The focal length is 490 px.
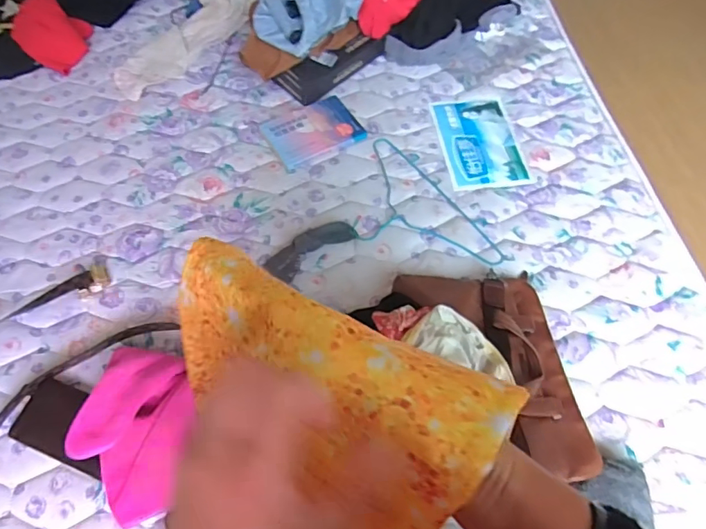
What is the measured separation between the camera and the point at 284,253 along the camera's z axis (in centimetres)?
94.9

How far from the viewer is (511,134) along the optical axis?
1.157m

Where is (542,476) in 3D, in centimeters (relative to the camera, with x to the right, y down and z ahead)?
(10.6, 12.0, 28.2)

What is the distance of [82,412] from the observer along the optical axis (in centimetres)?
71.7

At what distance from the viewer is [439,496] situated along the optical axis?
0.253m

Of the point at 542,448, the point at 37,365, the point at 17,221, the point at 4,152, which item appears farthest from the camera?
the point at 4,152

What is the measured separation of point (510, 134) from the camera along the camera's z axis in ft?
3.803

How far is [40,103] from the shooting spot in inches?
45.67

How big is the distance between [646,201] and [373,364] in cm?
101.0

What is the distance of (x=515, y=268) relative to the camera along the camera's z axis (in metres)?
0.973

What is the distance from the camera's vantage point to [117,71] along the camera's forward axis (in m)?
1.207

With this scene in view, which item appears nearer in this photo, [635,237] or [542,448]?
[542,448]

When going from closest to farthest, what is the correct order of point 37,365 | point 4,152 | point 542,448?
point 542,448
point 37,365
point 4,152

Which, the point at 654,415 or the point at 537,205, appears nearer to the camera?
the point at 654,415

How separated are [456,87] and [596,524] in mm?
1120

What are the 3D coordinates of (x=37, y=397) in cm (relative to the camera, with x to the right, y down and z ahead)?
(-52.9, 22.2, 77.8)

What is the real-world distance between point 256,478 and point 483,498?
0.154m

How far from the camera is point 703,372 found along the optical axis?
87.2 centimetres

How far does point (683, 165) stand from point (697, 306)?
3.395ft

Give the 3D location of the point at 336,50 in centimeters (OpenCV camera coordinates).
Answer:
(-4.3, -49.6, 117.0)

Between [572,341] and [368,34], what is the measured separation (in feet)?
2.658

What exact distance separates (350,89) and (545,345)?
0.756 meters

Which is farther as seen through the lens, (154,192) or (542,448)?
(154,192)
